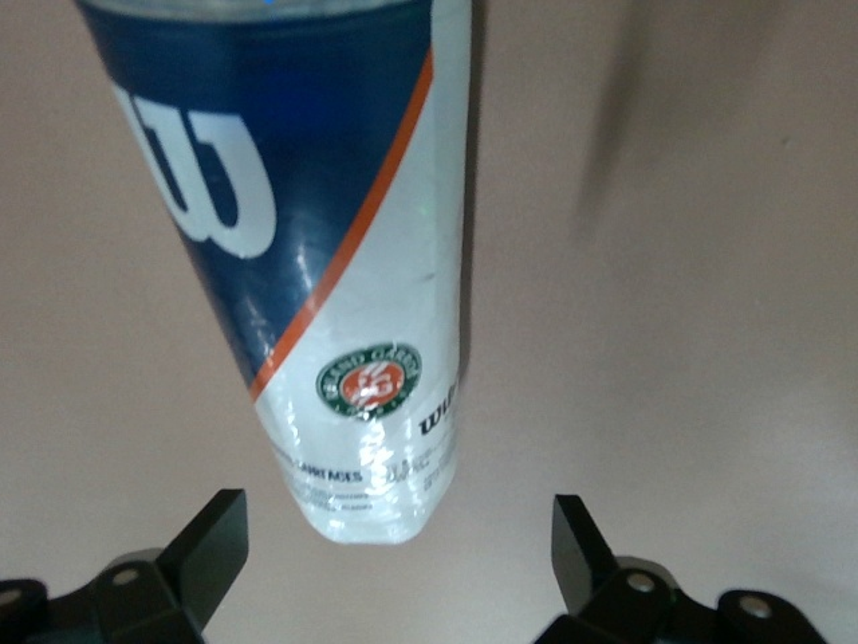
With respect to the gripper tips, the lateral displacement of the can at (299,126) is 1 centimeter to the left.
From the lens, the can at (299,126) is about 8 centimeters away.
